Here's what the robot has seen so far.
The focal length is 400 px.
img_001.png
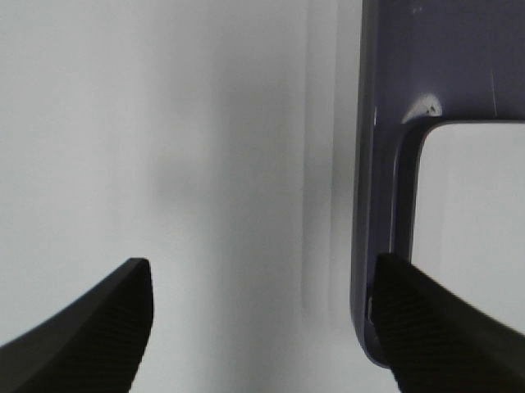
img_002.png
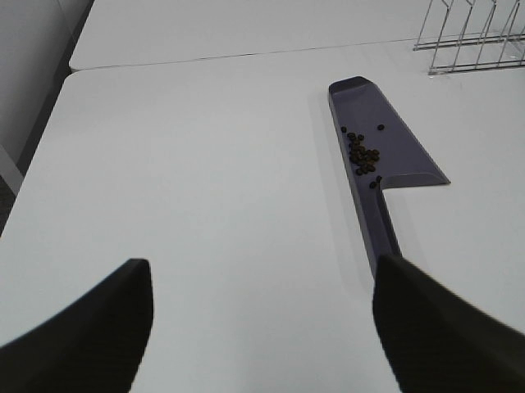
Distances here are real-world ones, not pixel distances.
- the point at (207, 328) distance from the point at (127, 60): 50.7 centimetres.
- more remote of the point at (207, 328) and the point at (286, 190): The point at (286, 190).
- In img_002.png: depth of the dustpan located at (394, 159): 51.0 centimetres.
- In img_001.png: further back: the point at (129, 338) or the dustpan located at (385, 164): The dustpan located at (385, 164).
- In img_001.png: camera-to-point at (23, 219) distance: 23.4 centimetres.
